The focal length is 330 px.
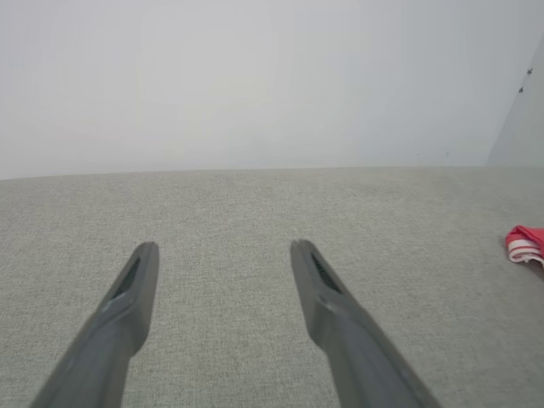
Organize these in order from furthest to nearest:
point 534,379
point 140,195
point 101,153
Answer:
1. point 101,153
2. point 140,195
3. point 534,379

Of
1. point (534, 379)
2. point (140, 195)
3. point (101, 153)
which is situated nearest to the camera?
point (534, 379)

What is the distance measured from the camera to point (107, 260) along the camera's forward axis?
0.905 feet

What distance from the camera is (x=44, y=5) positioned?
0.448 meters

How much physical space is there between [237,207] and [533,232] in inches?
10.82

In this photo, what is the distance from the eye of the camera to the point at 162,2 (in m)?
0.489

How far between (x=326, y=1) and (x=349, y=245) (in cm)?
43.9

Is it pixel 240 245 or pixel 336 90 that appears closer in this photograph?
pixel 240 245

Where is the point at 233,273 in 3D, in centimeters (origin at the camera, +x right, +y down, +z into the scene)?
(-3.1, 5.6, 27.4)

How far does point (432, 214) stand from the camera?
38.0cm

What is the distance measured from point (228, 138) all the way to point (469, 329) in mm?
488

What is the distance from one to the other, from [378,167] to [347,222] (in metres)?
0.184

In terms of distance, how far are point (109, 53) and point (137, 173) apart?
9.08 inches

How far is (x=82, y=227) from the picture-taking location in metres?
0.315

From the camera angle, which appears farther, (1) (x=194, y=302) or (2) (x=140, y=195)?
(2) (x=140, y=195)

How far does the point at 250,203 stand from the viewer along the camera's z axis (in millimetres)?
374

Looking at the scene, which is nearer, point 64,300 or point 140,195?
point 64,300

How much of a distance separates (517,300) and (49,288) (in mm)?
368

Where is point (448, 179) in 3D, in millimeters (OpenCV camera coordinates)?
(236, -34, 476)

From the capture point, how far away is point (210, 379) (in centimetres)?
19.8

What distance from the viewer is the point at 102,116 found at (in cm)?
55.1

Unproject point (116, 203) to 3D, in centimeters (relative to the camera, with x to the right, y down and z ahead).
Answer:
(-17.5, -0.2, 35.8)

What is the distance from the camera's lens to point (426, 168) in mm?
514
